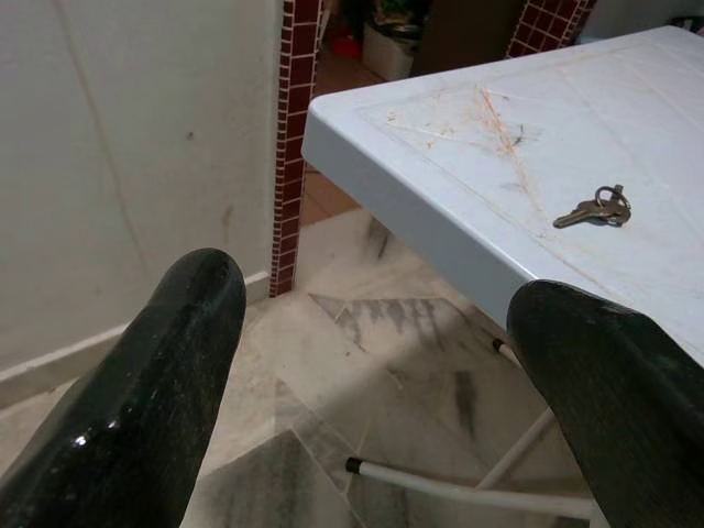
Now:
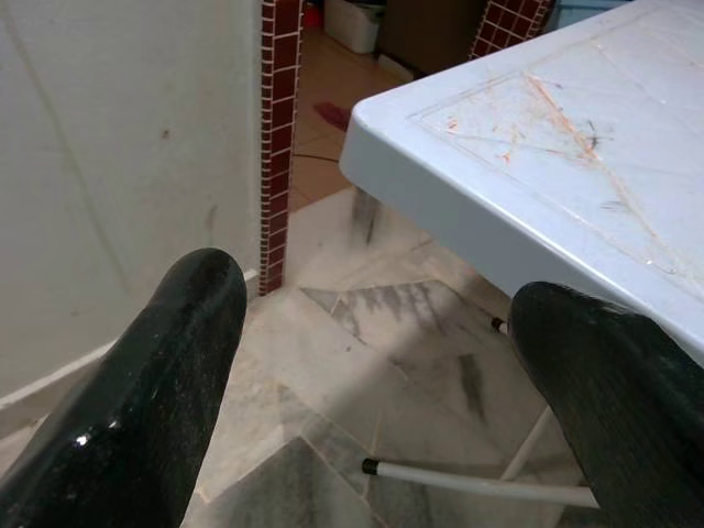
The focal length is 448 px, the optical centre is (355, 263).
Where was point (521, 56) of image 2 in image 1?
[483, 73]
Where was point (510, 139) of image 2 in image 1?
[440, 132]
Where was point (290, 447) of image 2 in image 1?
[280, 438]
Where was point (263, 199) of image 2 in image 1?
[276, 204]
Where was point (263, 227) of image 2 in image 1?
[275, 230]
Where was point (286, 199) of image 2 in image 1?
[298, 206]
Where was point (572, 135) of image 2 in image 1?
[499, 134]
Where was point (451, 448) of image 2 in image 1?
[436, 457]
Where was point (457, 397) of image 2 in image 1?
[448, 410]
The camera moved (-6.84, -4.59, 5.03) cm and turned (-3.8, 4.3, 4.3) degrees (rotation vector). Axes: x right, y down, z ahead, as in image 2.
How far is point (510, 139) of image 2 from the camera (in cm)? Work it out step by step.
Match in image 1: (440, 132)
Lens distortion: small
With the camera's turn undone = (440, 132) rotated by (3.8, -4.3, -4.3) degrees = (396, 96)
Shift in x = 396 - 510 = -114 px
Pixels from centre = 396 - 355 = 41 px
Depth = (focal length * move right - pixels from centre * move ahead) / shift = (448 * (-6.84) - 41 * 5.03) / (-114) = (-3064.32 - 206.23) / (-114) = -3270.55 / (-114) = 28.7 cm
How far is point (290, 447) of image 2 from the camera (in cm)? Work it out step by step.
Match in image 1: (280, 438)
Lens distortion: small
With the camera's turn undone = (280, 438) rotated by (3.8, -4.3, -4.3) degrees = (259, 413)
Shift in y = 413 - 447 = -34 px
Pixels from centre = 413 - 263 = 150 px
Depth = (focal length * move down - pixels from centre * move ahead) / shift = (448 * (-4.59) - 150 * 5.03) / (-34) = (-2056.32 - 754.5) / (-34) = -2810.82 / (-34) = 82.7 cm
